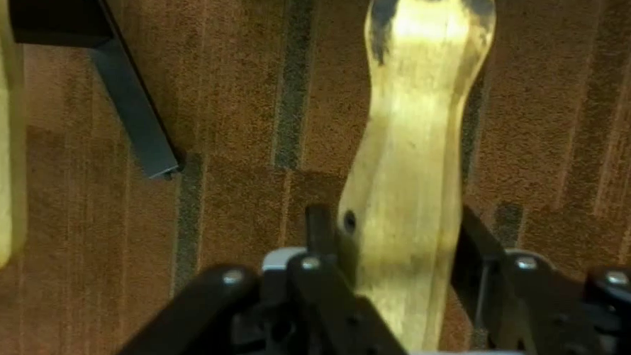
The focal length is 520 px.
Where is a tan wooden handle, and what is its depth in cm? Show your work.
Pixel: (418, 101)
Edge pixels: (356, 154), (461, 173)
Span in pixels = √((461 - 356)² + (173 - 154)²) = 107 px
Physical span ≈ 2.9 cm
Distance = focal length × physical span / span in pixels = 520 × 2.9 / 107 = 14.1 cm
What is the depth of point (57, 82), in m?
1.104
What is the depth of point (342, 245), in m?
0.152
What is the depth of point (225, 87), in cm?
102.1
